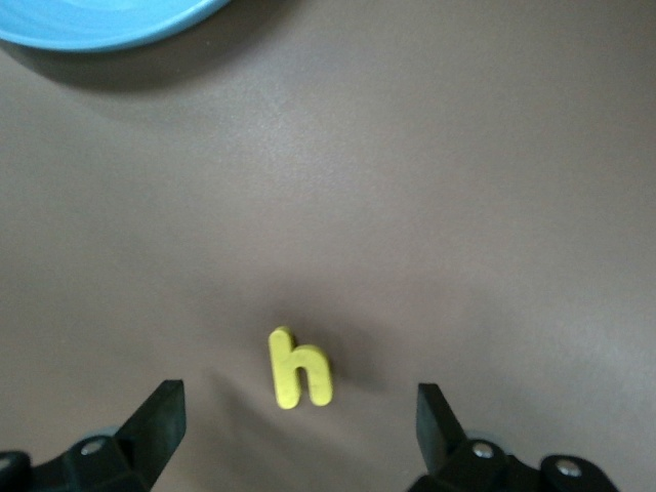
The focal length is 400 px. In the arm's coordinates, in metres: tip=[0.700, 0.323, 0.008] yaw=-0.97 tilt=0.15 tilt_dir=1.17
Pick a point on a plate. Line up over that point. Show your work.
Plate: pixel (48, 25)
Going straight down, the gripper lands at: (305, 389)
Offset right in the image ≈ -0.109 m
Offset up in the image ≈ 0.157 m
Image right, in the arm's axes = (cos(yaw), sin(yaw)) = (cos(-0.97), sin(-0.97)) = (0.565, -0.825)
Image up, in the arm's axes = (-sin(yaw), cos(yaw)) = (0.825, 0.565)
Move = offset right × image right + offset up × image up = -0.109 × (0.565, -0.825) + 0.157 × (0.825, 0.565) = (0.068, 0.179) m
Goal = tip + move = (0.700, 0.323) + (0.068, 0.179) = (0.768, 0.502) m
Length of the move = √(0.068² + 0.179²) = 0.191 m
Lined up to begin with (within 0.02 m)? 0.191 ≥ 0.02, so no
